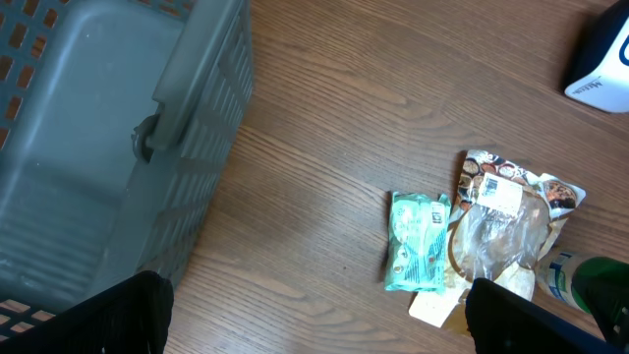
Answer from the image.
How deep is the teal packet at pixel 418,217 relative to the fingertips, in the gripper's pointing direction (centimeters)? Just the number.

25.8

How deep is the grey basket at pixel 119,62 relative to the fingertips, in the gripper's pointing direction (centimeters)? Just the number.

33.3

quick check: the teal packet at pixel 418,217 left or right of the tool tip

right

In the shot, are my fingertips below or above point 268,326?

above

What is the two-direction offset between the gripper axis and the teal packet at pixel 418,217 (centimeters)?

12.5 to the right, then 14.2 down

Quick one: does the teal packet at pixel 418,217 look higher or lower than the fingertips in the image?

higher

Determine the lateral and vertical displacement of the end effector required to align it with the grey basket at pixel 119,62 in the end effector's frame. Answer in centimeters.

23.7 to the left, then 2.9 up

